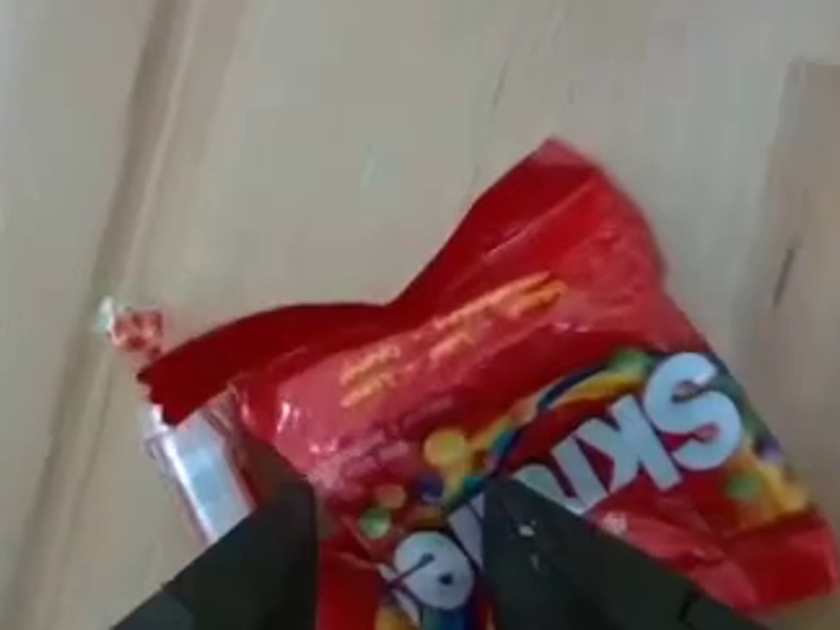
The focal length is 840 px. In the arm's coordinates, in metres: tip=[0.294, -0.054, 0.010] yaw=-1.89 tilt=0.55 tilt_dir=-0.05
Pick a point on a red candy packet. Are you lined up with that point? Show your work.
Red candy packet: at (579, 480)
Going straight down, the gripper lands at: (404, 517)
Error right in the picture: about 0.023 m
Error up in the picture: about 0.004 m
Picture right, in the arm's axes = (cos(yaw), sin(yaw)) = (cos(-1.89), sin(-1.89)) = (-0.314, -0.949)
Picture up, in the arm's axes = (-sin(yaw), cos(yaw)) = (0.949, -0.314)
Move = error right * picture right + error up * picture up = 0.023 * (-0.314, -0.949) + 0.004 * (0.949, -0.314) = (-0.003, -0.023) m
Target = tip + move = (0.294, -0.054) + (-0.003, -0.023) = (0.291, -0.077) m
Distance to move = sqrt((-0.003)^2 + (-0.023)^2) = 0.023 m
Lined up (within 0.02 m)? 0.023 >= 0.02, so no
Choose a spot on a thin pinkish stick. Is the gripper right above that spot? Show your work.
Thin pinkish stick: at (203, 467)
Going straight down, the gripper lands at: (404, 517)
Error right in the picture: about -0.029 m
Error up in the picture: about 0.007 m
Picture right, in the arm's axes = (cos(yaw), sin(yaw)) = (cos(-1.89), sin(-1.89)) = (-0.314, -0.949)
Picture up, in the arm's axes = (-sin(yaw), cos(yaw)) = (0.949, -0.314)
Move = error right * picture right + error up * picture up = -0.029 * (-0.314, -0.949) + 0.007 * (0.949, -0.314) = (0.016, 0.025) m
Target = tip + move = (0.294, -0.054) + (0.016, 0.025) = (0.310, -0.029) m
Distance to move = sqrt(0.016^2 + 0.025^2) = 0.030 m
Lined up (within 0.02 m)? 0.030 >= 0.02, so no
